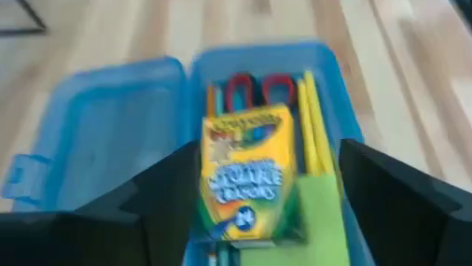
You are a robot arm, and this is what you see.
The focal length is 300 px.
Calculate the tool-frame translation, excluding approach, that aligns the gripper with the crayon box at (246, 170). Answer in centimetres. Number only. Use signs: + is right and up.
[-0.7, -6.2]
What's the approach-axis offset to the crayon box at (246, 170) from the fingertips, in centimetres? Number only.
8.5
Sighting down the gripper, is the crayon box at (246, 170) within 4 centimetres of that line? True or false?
false
